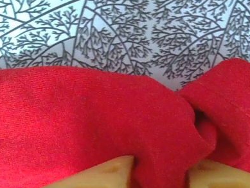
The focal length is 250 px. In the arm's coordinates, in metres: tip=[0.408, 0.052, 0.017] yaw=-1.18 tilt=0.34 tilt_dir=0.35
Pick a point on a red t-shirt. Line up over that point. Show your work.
Red t-shirt: at (44, 122)
Where the gripper would land: (157, 166)
Error right in the image ≈ -0.040 m
Error up in the image ≈ 0.020 m
Image right, in the arm's axes = (cos(yaw), sin(yaw)) = (cos(-1.18), sin(-1.18)) = (0.381, -0.925)
Image up, in the arm's axes = (-sin(yaw), cos(yaw)) = (0.925, 0.381)
Move = error right × image right + error up × image up = -0.040 × (0.381, -0.925) + 0.020 × (0.925, 0.381) = (0.003, 0.045) m
Target = tip + move = (0.408, 0.052) + (0.003, 0.045) = (0.411, 0.097) m
Distance to move = √(0.003² + 0.045²) = 0.045 m
Lined up already (within 0.02 m)? 0.045 ≥ 0.02, so no
